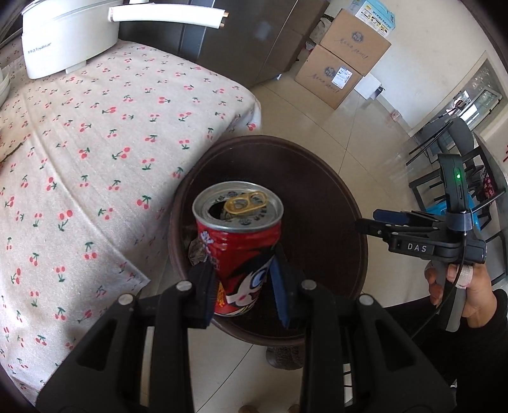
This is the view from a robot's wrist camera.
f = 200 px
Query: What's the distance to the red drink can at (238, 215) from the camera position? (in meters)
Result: 0.098 m
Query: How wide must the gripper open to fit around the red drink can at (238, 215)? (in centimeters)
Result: 3.8 cm
